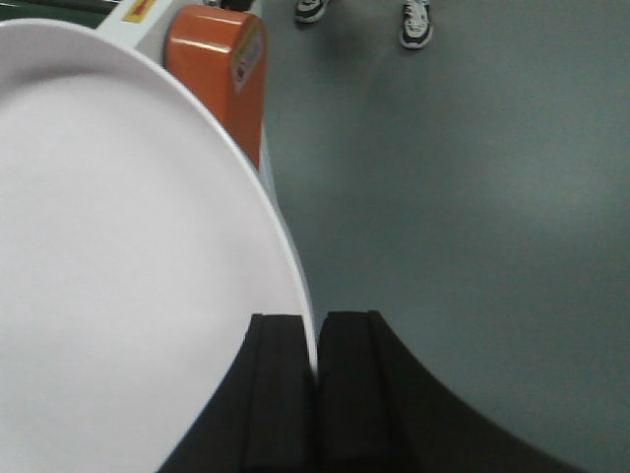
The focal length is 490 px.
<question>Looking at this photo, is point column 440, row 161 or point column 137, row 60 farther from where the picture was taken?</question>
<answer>point column 440, row 161</answer>
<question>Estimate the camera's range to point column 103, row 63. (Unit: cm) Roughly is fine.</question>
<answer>14</answer>
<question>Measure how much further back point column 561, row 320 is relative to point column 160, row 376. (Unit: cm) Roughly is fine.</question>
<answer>100</answer>
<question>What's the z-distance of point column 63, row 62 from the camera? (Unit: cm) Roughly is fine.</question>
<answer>15</answer>
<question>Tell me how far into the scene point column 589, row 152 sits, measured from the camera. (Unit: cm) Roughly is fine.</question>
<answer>137</answer>
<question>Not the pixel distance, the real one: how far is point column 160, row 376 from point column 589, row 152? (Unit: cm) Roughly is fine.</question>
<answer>148</answer>
